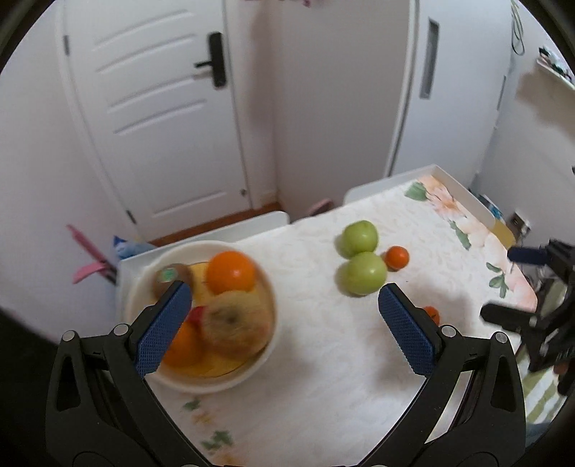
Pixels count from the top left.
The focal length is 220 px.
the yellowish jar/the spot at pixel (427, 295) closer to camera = can't see any yellowish jar
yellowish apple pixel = (235, 325)
